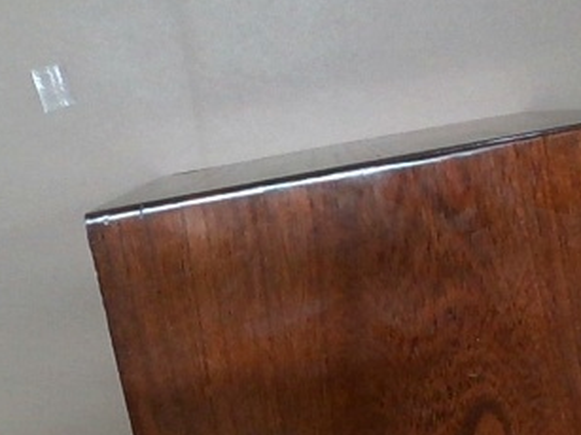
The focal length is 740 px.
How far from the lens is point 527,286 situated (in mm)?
318

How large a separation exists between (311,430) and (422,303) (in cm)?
7.5

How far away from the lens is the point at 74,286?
525mm

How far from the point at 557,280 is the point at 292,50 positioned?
263 millimetres

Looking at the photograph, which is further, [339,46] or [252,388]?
[339,46]

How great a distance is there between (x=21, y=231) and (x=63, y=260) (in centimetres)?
3.5

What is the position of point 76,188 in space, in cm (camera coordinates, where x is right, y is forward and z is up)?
(-15.0, 51.5, 2.0)

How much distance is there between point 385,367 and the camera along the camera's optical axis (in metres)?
0.32

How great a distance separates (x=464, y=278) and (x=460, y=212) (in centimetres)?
2.9

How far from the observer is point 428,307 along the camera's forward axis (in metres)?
0.32

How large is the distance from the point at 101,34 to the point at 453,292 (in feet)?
1.03

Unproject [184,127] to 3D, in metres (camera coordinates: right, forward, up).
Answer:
(-0.074, 0.512, 0.062)

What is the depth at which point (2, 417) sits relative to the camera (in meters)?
0.54

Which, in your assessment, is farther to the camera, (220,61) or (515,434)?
(220,61)

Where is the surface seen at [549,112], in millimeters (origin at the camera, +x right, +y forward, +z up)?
(180, 513, 73)

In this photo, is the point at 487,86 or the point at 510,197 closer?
the point at 510,197

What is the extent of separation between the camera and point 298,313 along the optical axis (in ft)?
1.04

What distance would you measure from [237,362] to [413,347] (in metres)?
0.08

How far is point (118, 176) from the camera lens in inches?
20.29

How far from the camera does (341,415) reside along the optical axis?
0.32 meters

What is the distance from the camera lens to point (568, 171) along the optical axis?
31.2cm
